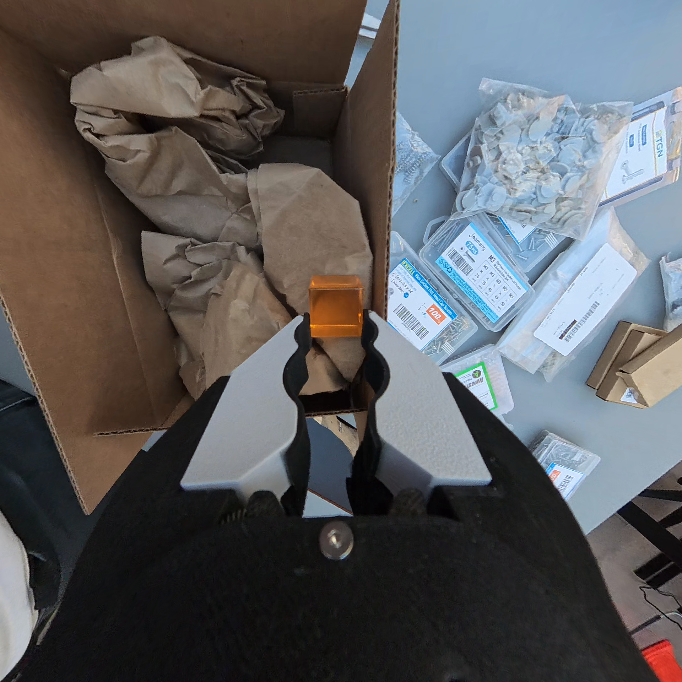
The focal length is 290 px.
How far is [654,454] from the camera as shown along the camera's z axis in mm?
438

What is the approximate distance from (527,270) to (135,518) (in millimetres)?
370

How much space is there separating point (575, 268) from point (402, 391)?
1.095 feet

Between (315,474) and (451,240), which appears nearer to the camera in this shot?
(451,240)

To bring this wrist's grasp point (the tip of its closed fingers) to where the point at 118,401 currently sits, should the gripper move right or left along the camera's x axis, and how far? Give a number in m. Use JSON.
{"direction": "left", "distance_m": 0.141}

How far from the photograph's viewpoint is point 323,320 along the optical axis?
5.50 inches

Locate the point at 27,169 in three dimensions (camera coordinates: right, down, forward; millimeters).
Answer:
(-146, -80, 133)

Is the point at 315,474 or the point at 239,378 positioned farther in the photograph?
the point at 315,474

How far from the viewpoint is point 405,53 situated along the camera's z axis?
0.25m

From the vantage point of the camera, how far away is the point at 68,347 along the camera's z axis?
150 millimetres

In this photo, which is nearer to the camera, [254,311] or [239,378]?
[239,378]

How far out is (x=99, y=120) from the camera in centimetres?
13.6

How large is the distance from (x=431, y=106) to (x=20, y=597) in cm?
57.0

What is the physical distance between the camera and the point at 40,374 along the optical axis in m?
0.14

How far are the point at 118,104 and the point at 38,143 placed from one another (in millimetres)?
51

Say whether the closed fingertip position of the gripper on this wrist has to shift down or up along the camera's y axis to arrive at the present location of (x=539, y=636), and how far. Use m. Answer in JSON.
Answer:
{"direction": "down", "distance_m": 0.054}

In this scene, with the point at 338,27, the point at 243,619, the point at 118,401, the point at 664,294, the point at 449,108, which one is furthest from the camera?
the point at 664,294

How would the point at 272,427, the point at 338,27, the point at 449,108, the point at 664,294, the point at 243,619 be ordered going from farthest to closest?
the point at 664,294
the point at 449,108
the point at 338,27
the point at 272,427
the point at 243,619

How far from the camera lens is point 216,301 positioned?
0.19m

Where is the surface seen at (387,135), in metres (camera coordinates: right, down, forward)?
(0.019, -0.084, 0.117)

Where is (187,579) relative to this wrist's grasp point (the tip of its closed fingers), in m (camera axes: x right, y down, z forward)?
(-0.023, 0.051, -0.108)

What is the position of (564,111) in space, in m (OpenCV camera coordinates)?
(0.191, -0.196, 0.244)

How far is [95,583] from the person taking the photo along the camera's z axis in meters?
0.05

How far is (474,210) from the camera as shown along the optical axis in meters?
0.26

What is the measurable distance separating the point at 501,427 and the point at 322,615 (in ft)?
0.19

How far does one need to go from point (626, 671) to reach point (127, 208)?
287 mm

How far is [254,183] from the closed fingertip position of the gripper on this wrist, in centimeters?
9.0
